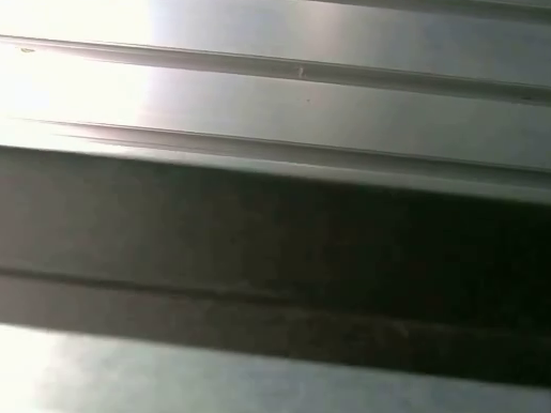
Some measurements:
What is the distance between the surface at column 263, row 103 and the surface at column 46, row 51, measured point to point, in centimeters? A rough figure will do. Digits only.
11
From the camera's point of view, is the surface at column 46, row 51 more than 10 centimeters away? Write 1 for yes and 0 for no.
1
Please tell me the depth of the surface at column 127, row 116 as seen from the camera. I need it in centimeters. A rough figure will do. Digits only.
21
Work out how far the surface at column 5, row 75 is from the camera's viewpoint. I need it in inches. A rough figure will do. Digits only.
8
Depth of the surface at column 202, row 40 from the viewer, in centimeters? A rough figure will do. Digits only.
21
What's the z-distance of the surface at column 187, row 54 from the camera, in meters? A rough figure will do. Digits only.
0.21
